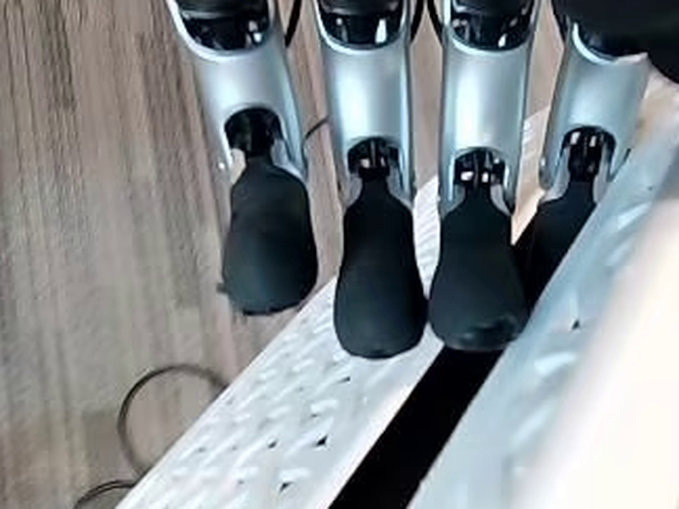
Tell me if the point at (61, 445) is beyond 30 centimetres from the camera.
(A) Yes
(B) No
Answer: A
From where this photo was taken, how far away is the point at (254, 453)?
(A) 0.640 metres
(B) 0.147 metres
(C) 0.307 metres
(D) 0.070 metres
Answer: B
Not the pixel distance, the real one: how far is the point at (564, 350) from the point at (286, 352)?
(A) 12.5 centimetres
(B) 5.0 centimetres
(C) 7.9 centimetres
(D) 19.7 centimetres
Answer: A
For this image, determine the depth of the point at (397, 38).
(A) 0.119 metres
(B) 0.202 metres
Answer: A
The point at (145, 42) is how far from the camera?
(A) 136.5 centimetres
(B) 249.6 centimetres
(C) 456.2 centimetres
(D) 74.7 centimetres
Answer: D
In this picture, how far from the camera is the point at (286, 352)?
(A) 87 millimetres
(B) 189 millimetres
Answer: B
